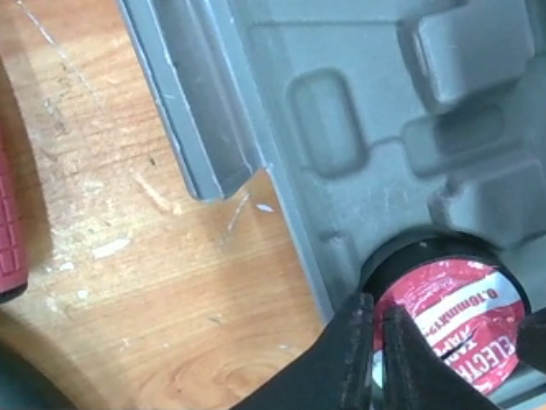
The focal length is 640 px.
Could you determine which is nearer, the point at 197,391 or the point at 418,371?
the point at 418,371

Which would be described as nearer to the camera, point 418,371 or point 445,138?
point 418,371

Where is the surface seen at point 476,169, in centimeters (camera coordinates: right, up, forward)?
(5.0, 0.9, 15.3)

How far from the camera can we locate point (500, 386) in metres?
0.155

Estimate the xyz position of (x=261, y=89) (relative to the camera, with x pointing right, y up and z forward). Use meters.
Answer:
(-0.002, 0.024, 0.139)

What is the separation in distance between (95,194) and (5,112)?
26 millimetres

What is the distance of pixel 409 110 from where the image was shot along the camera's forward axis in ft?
0.502

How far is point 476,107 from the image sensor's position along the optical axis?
0.156 meters

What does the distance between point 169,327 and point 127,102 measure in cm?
5.7

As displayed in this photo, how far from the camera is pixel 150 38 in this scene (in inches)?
4.59

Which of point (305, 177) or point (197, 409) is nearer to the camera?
point (305, 177)

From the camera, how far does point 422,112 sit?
0.505 ft

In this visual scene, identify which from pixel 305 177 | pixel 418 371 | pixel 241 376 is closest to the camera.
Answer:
pixel 418 371

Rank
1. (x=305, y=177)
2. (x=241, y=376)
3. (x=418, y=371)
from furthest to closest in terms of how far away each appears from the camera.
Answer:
(x=241, y=376) > (x=305, y=177) > (x=418, y=371)

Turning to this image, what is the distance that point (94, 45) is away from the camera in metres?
0.155

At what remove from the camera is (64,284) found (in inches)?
6.47

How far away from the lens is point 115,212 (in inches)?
6.38

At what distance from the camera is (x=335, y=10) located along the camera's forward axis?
5.77 inches

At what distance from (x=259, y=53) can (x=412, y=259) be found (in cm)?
5.8

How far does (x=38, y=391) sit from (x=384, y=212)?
91mm

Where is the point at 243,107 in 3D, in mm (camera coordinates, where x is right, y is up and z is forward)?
(-6, 20, 135)

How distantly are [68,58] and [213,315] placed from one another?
0.070 metres
